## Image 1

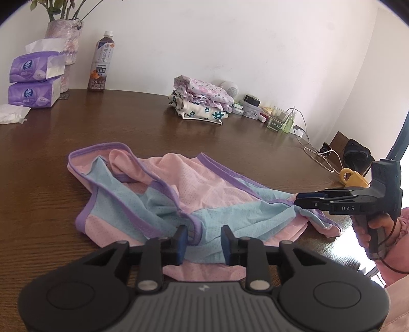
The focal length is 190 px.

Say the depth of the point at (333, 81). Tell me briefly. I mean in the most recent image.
Close to 102.8cm.
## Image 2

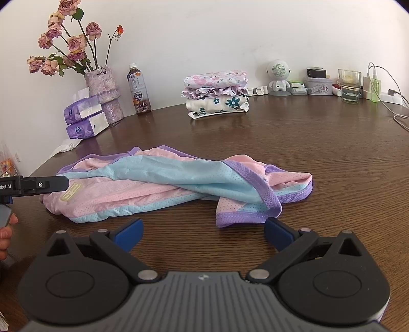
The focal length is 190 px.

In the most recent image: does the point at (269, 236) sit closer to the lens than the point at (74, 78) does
Yes
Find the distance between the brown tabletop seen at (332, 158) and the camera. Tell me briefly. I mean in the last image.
The brown tabletop seen at (332, 158) sits about 22.6cm away.
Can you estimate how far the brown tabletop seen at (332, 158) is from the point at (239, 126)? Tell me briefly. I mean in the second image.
Approximately 20.7cm.
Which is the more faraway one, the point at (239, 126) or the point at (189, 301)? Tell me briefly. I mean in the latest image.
Farther: the point at (239, 126)
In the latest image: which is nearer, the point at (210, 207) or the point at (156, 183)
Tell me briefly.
The point at (210, 207).
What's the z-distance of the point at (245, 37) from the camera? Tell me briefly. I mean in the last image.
About 56.3cm from the camera.
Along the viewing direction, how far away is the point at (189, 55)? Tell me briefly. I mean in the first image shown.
That's 62.2cm.
